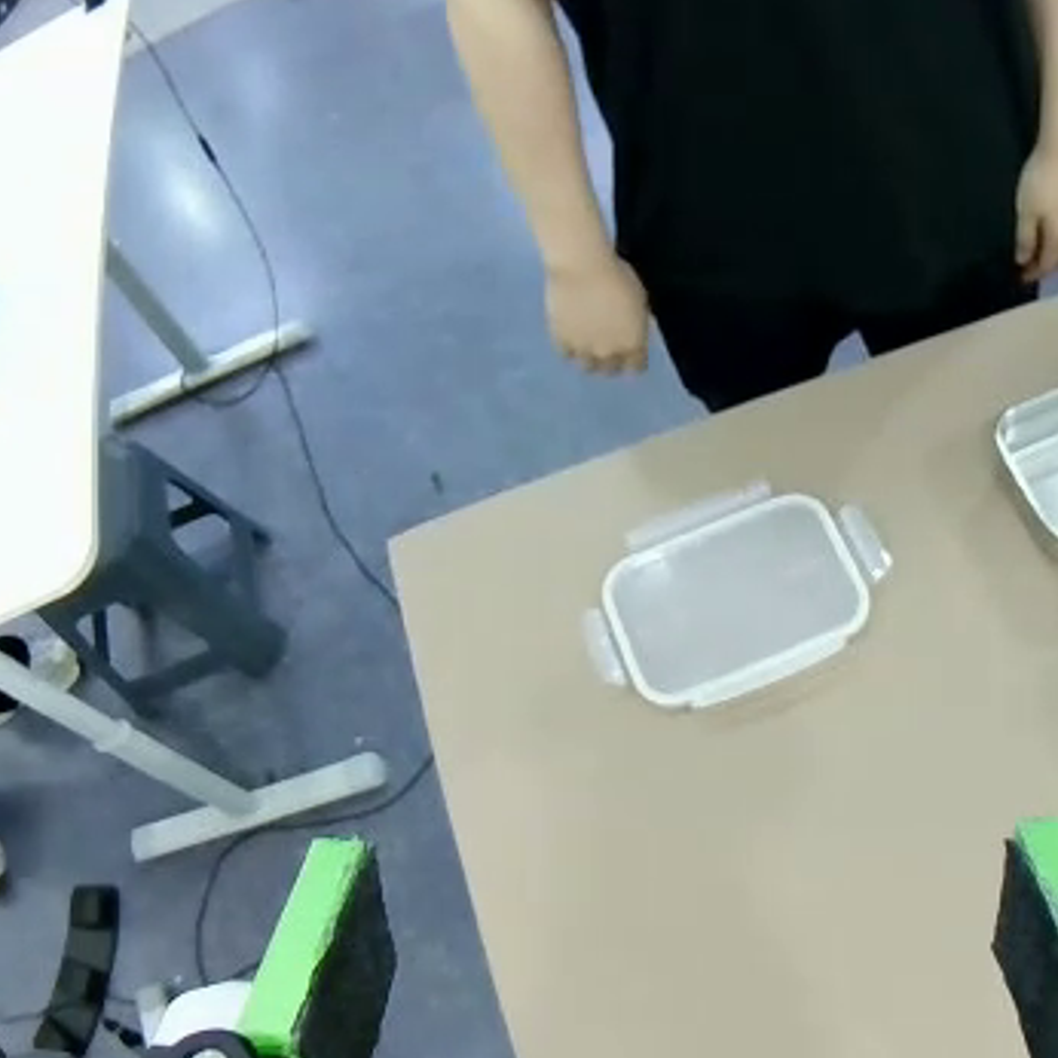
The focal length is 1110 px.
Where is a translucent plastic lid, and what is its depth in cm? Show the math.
Position in the image: (747, 588)
Edge pixels: (593, 651), (878, 541)
Apparent size = sqrt((878 - 593)**2 + (651 - 541)**2) = 305 px
True size ~ 23.2 cm
Distance from the camera = focal length * true size / apparent size = 1110 * 23.2 / 305 = 84.4 cm
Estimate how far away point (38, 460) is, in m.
1.029
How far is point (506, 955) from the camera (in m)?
0.737
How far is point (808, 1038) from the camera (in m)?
0.685
